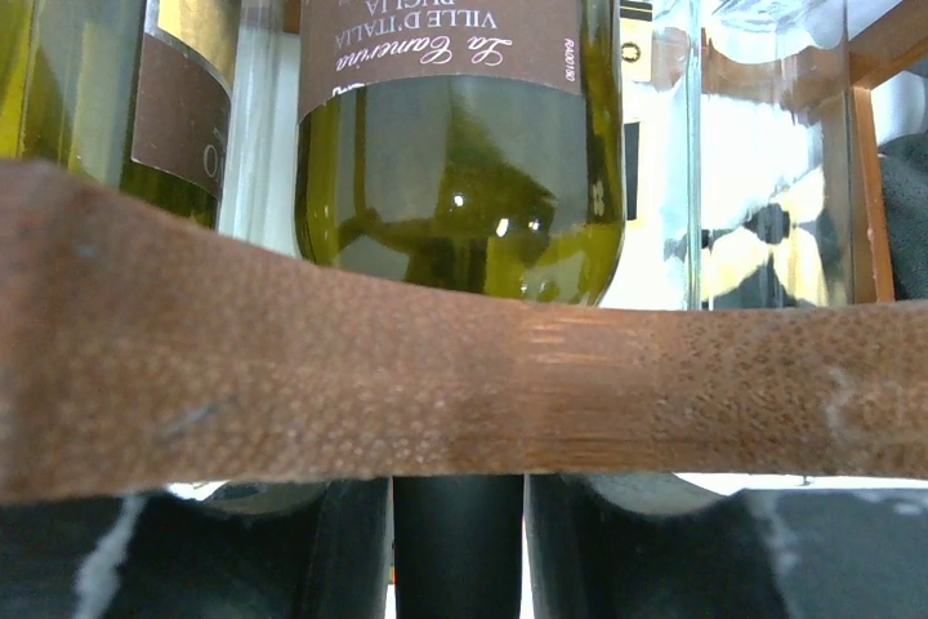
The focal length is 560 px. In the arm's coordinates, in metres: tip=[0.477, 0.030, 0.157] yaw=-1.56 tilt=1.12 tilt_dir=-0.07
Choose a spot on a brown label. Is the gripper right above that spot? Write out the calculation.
Brown label: at (377, 41)
Spot straight below the gripper: (460, 380)
Offset right in the picture ≈ -0.025 m
Offset up in the picture ≈ 0.048 m
Picture right, in the arm's axes = (cos(yaw), sin(yaw)) = (cos(-1.56), sin(-1.56)) = (0.011, -1.000)
Picture up, in the arm's axes = (-sin(yaw), cos(yaw)) = (1.000, 0.011)
Move = offset right × picture right + offset up × picture up = -0.025 × (0.011, -1.000) + 0.048 × (1.000, 0.011) = (0.048, 0.026) m
Target = tip + move = (0.477, 0.030) + (0.048, 0.026) = (0.525, 0.056) m
Distance to move = √(0.048² + 0.026²) = 0.055 m
Lined up (within 0.02 m)? 0.055 ≥ 0.02, so no
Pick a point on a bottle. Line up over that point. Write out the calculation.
Bottle: at (460, 167)
Spot straight below the gripper: (460, 380)
Offset right in the picture ≈ -0.012 m
Offset up in the picture ≈ 0.026 m
Picture right, in the arm's axes = (cos(yaw), sin(yaw)) = (cos(-1.56), sin(-1.56)) = (0.011, -1.000)
Picture up, in the arm's axes = (-sin(yaw), cos(yaw)) = (1.000, 0.011)
Move = offset right × picture right + offset up × picture up = -0.012 × (0.011, -1.000) + 0.026 × (1.000, 0.011) = (0.026, 0.012) m
Target = tip + move = (0.477, 0.030) + (0.026, 0.012) = (0.503, 0.042) m
Distance to move = √(0.026² + 0.012²) = 0.029 m
Lined up to begin with (within 0.02 m)? 0.029 ≥ 0.02, so no
